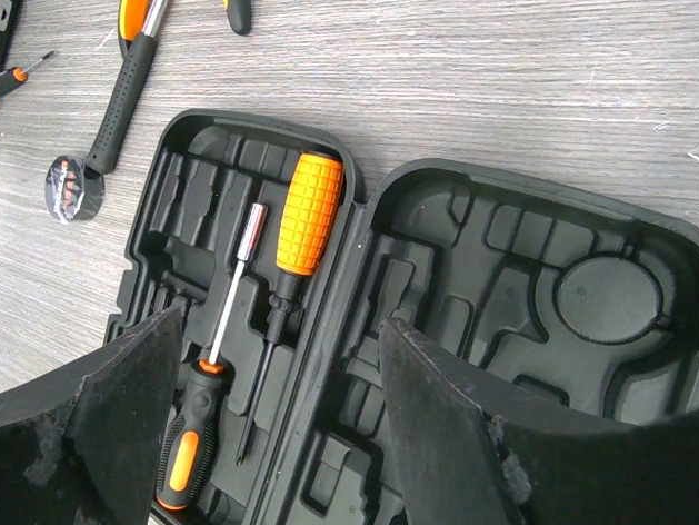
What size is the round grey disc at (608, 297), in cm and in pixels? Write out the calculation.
True span: about 3.4 cm
Endpoints: (608, 257), (608, 343)
Apparent span = 343 - 257 = 86 px
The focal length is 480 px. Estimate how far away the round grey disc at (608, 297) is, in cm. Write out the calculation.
Depth = focal length * true span / apparent span = 480 * 3.4 / 86 = 19.0 cm
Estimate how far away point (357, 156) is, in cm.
27.2
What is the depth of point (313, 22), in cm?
28.8
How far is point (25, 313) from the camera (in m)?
0.438
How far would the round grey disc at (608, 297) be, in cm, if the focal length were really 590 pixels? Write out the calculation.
Depth = focal length * true span / apparent span = 590 * 3.4 / 86 = 23.3 cm
